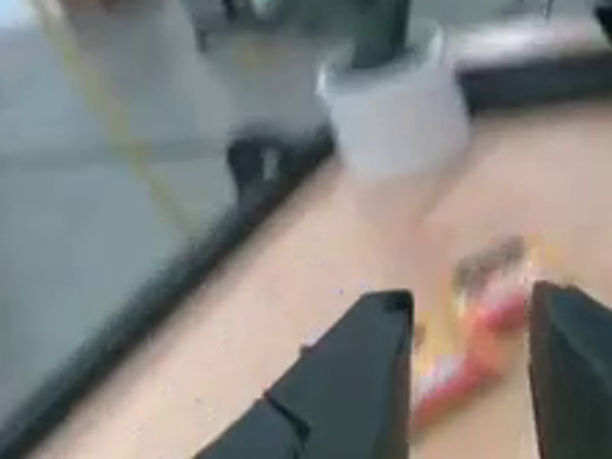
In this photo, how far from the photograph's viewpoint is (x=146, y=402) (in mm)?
484

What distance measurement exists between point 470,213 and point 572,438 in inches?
17.85

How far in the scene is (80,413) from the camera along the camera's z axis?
19.59 inches

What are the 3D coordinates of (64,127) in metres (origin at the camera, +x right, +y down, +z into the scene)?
(-1.150, -0.494, 4.346)

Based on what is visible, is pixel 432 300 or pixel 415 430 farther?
pixel 432 300

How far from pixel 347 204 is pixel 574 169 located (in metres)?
0.155

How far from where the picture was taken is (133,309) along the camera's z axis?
54.4 cm

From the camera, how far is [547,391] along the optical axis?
95mm

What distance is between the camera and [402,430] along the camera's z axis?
8.7 centimetres

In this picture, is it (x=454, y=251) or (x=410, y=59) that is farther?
(x=410, y=59)

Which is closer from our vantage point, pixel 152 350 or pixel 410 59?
pixel 152 350

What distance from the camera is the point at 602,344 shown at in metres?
0.085

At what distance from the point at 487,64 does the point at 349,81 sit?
136mm

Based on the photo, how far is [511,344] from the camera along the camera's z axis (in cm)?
41.1

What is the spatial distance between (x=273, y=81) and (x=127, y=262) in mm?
1427

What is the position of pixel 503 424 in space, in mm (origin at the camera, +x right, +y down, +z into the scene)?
(82, 80, 369)

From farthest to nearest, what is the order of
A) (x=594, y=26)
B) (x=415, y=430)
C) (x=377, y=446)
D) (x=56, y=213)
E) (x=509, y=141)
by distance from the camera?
(x=56, y=213)
(x=594, y=26)
(x=509, y=141)
(x=415, y=430)
(x=377, y=446)

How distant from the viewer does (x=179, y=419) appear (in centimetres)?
46.0

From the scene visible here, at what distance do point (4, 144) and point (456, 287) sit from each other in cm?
427.5

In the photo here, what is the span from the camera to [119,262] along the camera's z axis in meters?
2.817

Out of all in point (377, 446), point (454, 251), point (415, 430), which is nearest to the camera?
point (377, 446)

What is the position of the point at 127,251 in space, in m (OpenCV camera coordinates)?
(-0.556, 0.064, 2.878)

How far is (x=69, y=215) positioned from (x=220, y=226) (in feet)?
9.366
